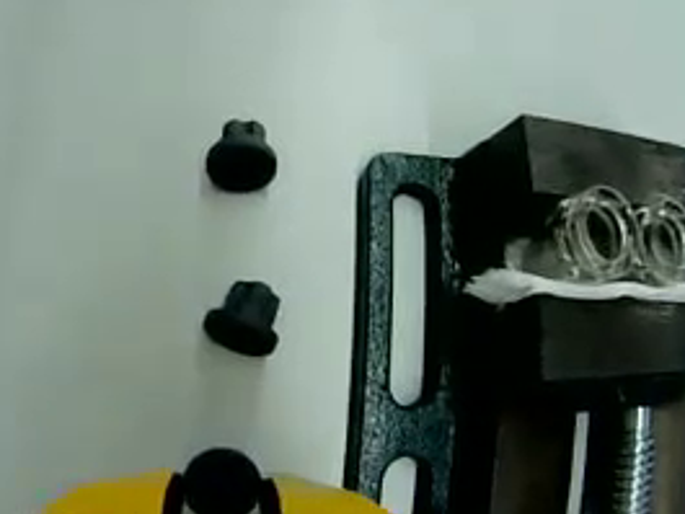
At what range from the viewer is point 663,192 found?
0.120 m

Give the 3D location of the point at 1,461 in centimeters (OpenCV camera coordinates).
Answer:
(-8.5, 5.6, 11.5)

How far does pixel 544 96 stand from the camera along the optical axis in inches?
6.93

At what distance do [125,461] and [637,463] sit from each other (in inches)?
5.14

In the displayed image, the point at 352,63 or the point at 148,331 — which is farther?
the point at 352,63

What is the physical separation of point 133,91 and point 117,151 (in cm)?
2.0

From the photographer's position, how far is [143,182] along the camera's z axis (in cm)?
14.0

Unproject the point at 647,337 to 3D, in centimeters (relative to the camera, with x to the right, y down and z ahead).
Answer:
(7.3, 2.0, 11.4)

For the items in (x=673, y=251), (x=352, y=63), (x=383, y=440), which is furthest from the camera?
(x=352, y=63)

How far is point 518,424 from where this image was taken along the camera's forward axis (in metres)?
0.126

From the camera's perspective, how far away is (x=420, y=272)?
0.496 ft

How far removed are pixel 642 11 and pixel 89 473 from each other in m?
0.272

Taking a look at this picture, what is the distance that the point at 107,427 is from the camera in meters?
0.125

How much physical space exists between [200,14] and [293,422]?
0.124 meters

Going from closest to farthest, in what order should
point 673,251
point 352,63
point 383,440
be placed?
point 673,251 → point 383,440 → point 352,63

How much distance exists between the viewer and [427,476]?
13.8 cm

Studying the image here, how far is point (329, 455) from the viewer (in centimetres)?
13.6

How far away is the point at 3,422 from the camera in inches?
4.64

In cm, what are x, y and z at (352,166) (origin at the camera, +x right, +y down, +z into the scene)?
(0.3, -2.5, 15.4)

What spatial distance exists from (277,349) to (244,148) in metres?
0.052

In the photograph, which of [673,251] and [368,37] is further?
[368,37]

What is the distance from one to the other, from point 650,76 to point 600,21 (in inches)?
1.18
